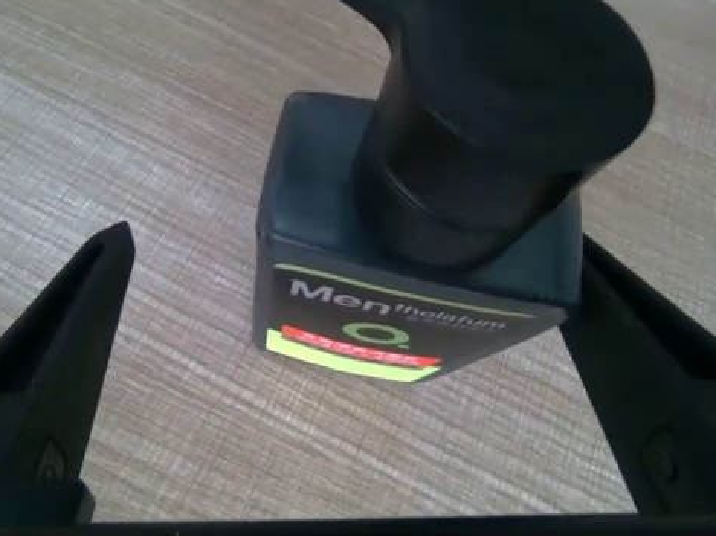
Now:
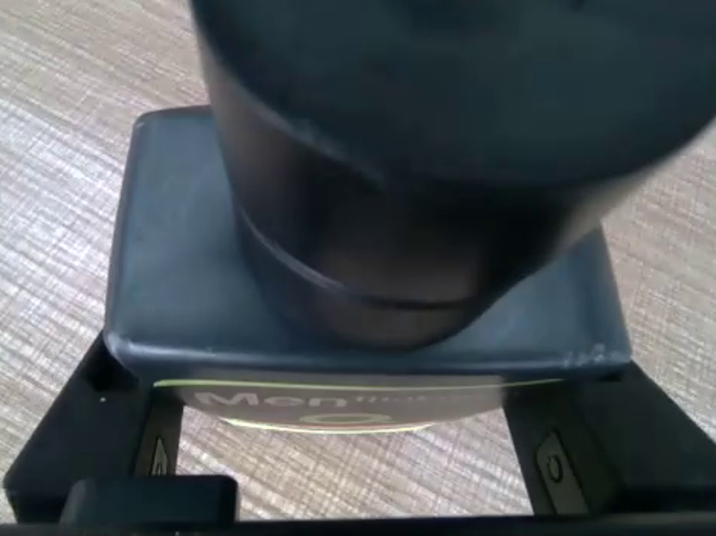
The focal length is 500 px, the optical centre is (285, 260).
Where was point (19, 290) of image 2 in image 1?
[32, 237]
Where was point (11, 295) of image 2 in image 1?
[26, 241]
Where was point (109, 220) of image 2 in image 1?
[105, 178]
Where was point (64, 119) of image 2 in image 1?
[63, 93]
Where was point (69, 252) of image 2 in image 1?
[73, 205]
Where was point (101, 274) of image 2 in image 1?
[102, 221]
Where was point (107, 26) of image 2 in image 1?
[96, 11]
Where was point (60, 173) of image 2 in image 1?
[62, 139]
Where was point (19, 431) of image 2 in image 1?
hidden
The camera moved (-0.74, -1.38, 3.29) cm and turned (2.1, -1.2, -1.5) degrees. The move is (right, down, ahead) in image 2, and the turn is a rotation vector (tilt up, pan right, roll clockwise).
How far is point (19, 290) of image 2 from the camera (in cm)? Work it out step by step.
Same point in image 1: (32, 237)
Lens distortion: small
With the camera's turn undone = (32, 237) rotated by (-2.1, 1.2, 1.5) degrees = (46, 249)
Shift in y = 249 - 290 = -41 px
Pixels from centre = 249 - 260 = -11 px
Depth = (focal length * move down - pixels from centre * move ahead) / shift = (500 * (-1.38) - (-11) * 3.29) / (-41) = (-690 - (-36.19)) / (-41) = -653.81 / (-41) = 15.9 cm
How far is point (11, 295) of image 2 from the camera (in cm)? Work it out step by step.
Same point in image 1: (26, 241)
Lens distortion: small
With the camera's turn undone = (26, 241) rotated by (-2.1, 1.2, 1.5) degrees = (40, 253)
Shift in y = 253 - 295 = -42 px
Pixels from centre = 253 - 260 = -7 px
Depth = (focal length * move down - pixels from centre * move ahead) / shift = (500 * (-1.38) - (-7) * 3.29) / (-42) = (-690 - (-23.03)) / (-42) = -666.97 / (-42) = 15.9 cm
